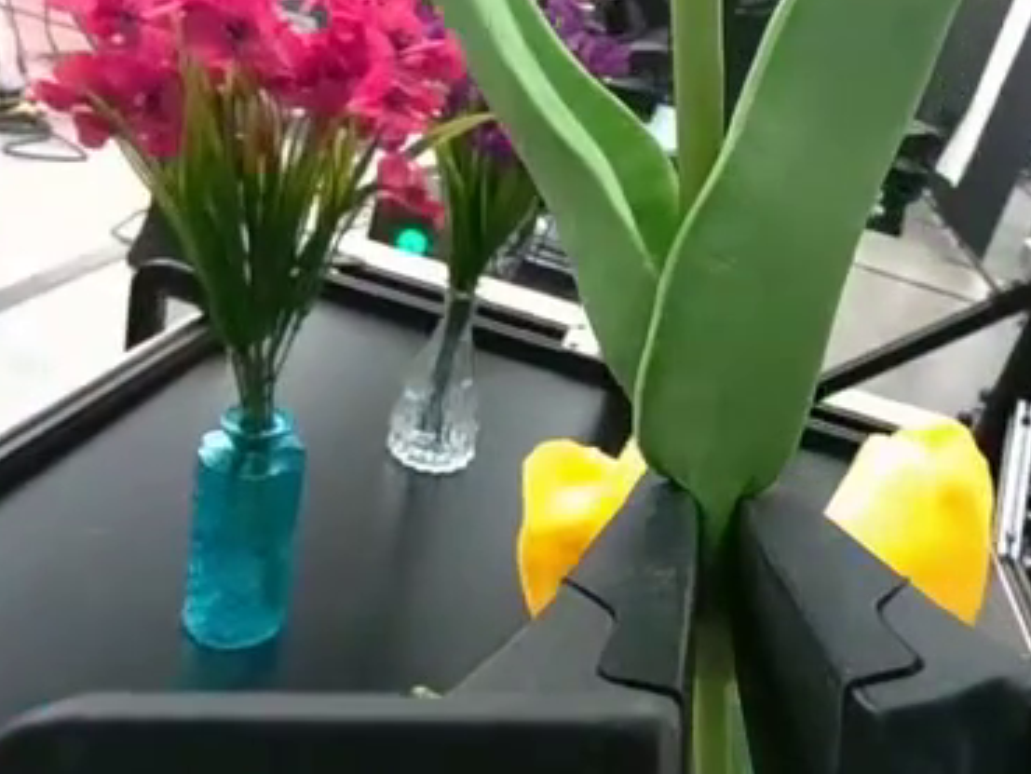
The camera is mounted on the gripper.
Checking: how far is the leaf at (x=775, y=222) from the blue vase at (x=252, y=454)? approximately 42.7 centimeters
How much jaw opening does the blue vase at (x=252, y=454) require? approximately 5.2 centimeters
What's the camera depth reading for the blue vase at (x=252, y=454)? approximately 46.2 centimeters
